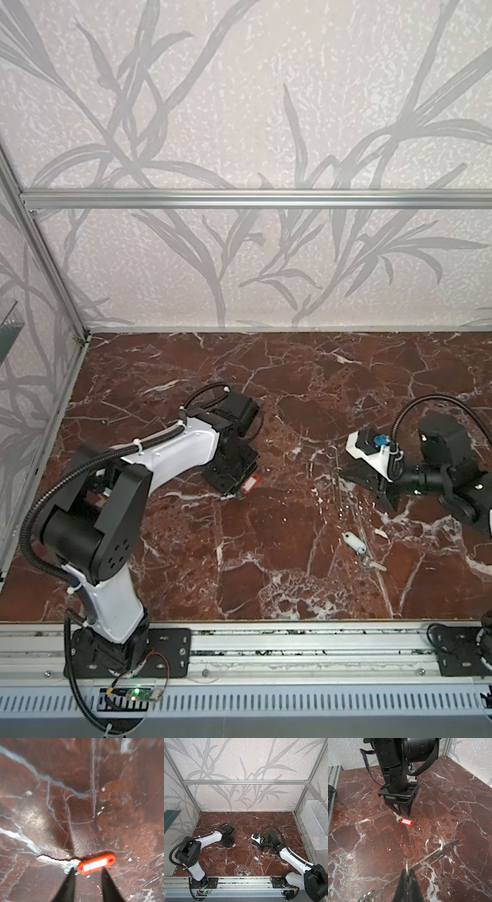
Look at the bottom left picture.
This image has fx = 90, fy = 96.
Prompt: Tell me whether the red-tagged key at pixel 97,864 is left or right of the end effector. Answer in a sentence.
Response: The red-tagged key at pixel 97,864 lies to the gripper's right.

